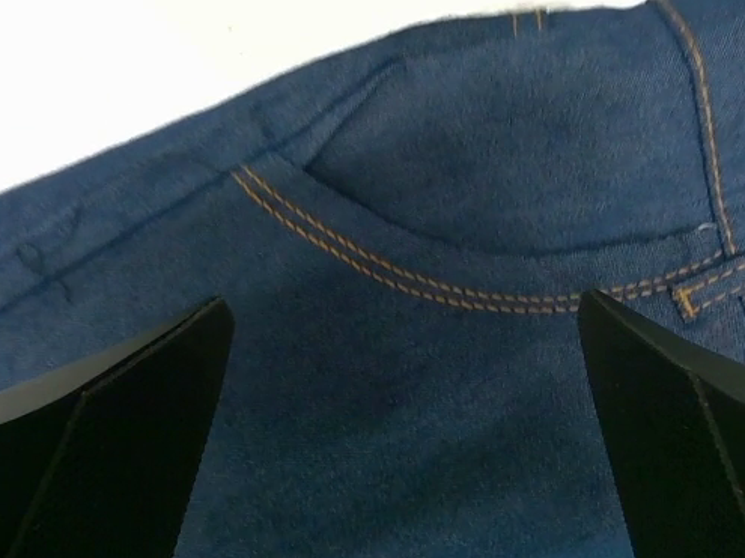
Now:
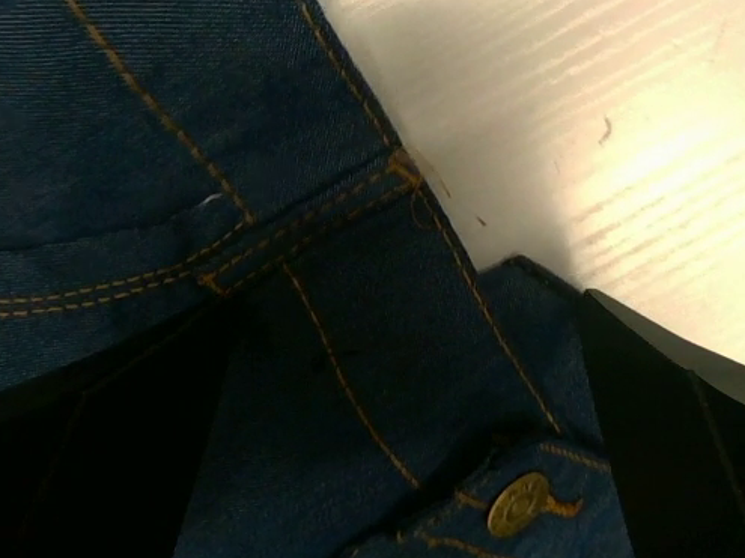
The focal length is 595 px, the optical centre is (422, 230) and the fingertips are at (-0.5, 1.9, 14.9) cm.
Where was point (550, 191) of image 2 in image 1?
out of view
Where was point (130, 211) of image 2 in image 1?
[631, 230]
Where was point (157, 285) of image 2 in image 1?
[635, 296]
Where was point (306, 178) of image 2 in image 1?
out of view
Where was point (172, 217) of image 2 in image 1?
[666, 239]
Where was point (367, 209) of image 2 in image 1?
out of view
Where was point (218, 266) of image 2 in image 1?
[695, 285]
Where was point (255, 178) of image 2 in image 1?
out of view
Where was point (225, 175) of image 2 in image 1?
[726, 208]
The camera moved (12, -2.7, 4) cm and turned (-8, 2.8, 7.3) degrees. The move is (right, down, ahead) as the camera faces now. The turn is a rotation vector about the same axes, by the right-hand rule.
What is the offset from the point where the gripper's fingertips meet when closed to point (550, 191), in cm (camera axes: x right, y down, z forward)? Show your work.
Match in image 1: out of view, so can't triangulate
Depth by eye ≈ 14.5 cm
Right of the camera = (x − centre x) × depth ÷ focal length = (550 − 422) × 14.5 ÷ 595 = 3.1 cm
Down from the camera = (y − centre y) × depth ÷ focal length = (191 − 230) × 14.5 ÷ 595 = -1.0 cm
Offset = (right, down, depth) − fingertips = (3.1, -1.0, 14.5) − (-0.5, 1.9, 14.9) = (3.6, -2.9, -0.4) cm
Between the fingers? no
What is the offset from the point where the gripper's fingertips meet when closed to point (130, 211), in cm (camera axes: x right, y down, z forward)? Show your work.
Match in image 1: (631, 230)
Lens distortion: small
With the camera's turn undone = (631, 230) rotated by (8, -2.8, -7.3) degrees = (594, 122)
Parallax in x = 594 − 130 = 464 px
Pixels from centre = 594 − 422 = 172 px
Depth = (focal length × move right − pixels from centre × move ahead) ÷ parallax = (595 × 12 − 172 × 4) ÷ 464 = (7140 − 688) ÷ 464 = 6452 ÷ 464 = 13.9 cm
Right of the camera = (x − centre x) × depth ÷ focal length = (130 − 422) × 13.9 ÷ 595 = -6.8 cm
Down from the camera = (y − centre y) × depth ÷ focal length = (211 − 230) × 13.9 ÷ 595 = -0.4 cm
Offset = (right, down, depth) − fingertips = (-6.8, -0.4, 13.9) − (-0.5, 1.9, 14.9) = (-6.3, -2.3, -1.0) cm
Between the fingers? no
